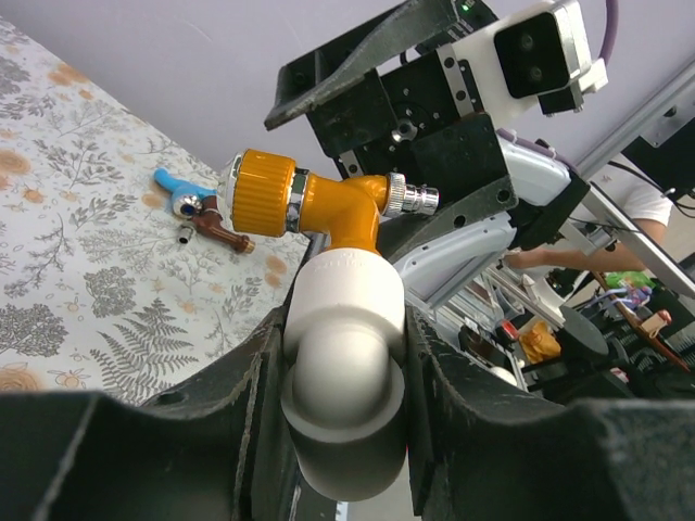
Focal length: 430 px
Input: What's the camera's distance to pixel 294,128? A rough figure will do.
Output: 0.76 m
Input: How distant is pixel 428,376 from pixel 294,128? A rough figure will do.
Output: 0.73 m
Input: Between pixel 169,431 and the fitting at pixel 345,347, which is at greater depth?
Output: the fitting at pixel 345,347
